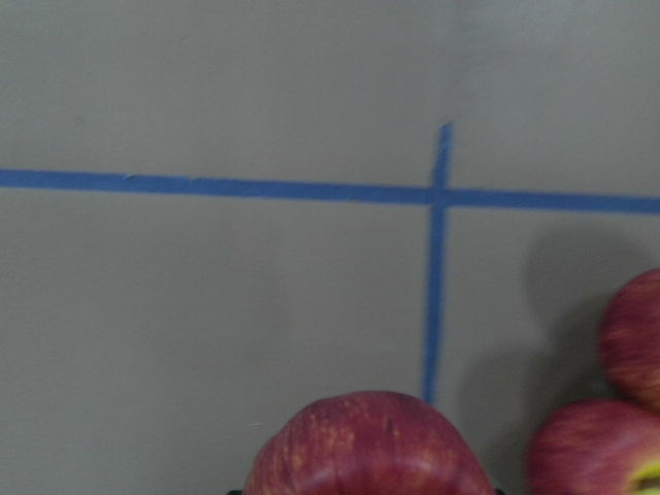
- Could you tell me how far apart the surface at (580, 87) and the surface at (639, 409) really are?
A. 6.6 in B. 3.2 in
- A
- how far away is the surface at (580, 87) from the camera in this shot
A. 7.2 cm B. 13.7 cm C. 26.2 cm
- C
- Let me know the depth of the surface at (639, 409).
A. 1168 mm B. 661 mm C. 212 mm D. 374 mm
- C
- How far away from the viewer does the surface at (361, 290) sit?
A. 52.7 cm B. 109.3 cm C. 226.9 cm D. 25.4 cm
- D
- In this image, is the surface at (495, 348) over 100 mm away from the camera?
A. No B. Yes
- B
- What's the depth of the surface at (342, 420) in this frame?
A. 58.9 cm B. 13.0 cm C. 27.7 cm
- B
